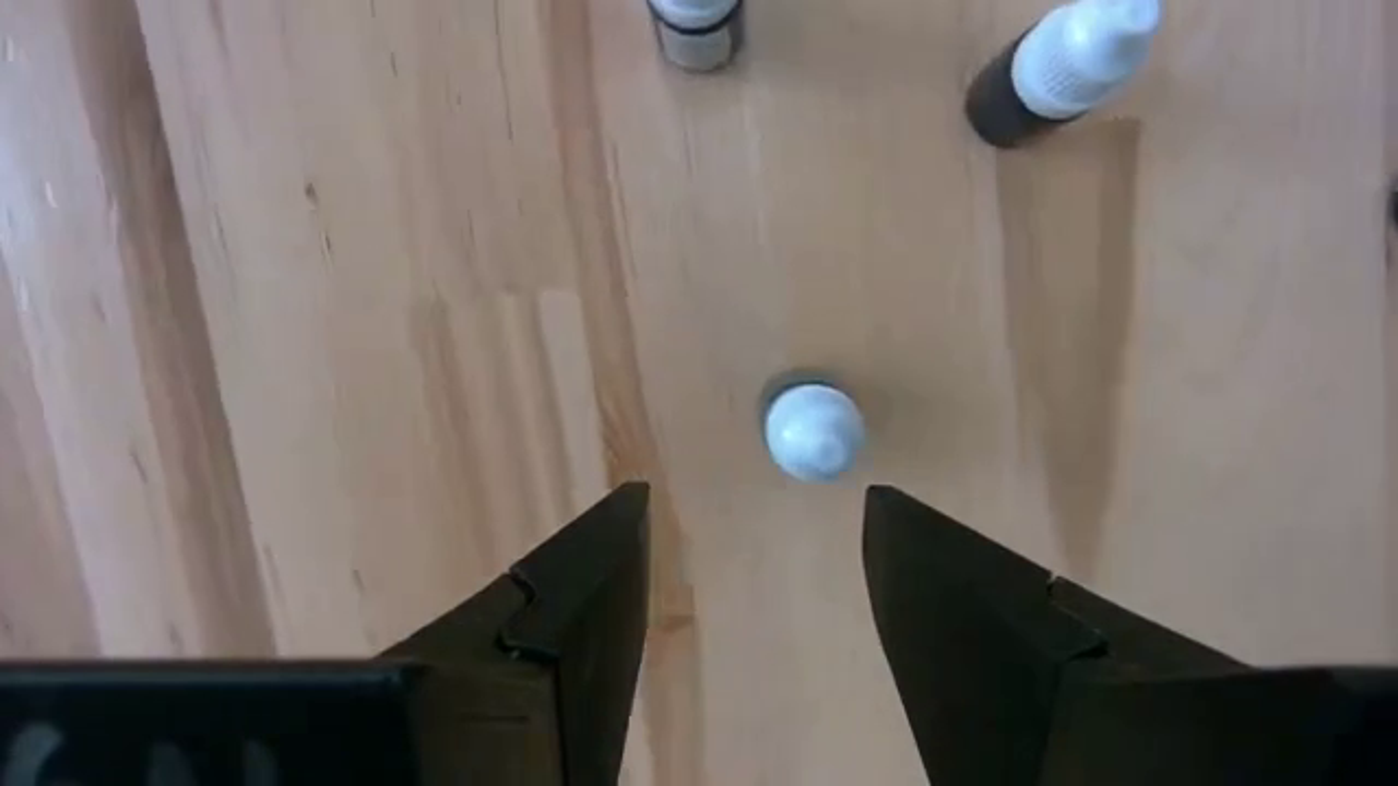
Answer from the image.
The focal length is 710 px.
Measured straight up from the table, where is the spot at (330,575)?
Approx. 0.0 cm
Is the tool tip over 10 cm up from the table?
No
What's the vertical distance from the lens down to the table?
Approx. 16.3 cm
